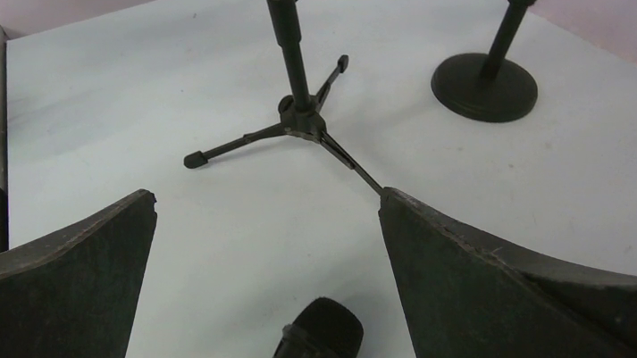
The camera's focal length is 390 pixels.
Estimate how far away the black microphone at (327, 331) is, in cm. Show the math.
True span ~ 5.2 cm
Edge pixels: (283, 331), (363, 331)
Apparent span = 363 - 283 = 80 px
Distance = focal length * true span / apparent span = 390 * 5.2 / 80 = 25.4 cm
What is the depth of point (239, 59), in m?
0.51
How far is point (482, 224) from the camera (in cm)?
32.8
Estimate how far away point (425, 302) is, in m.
0.11
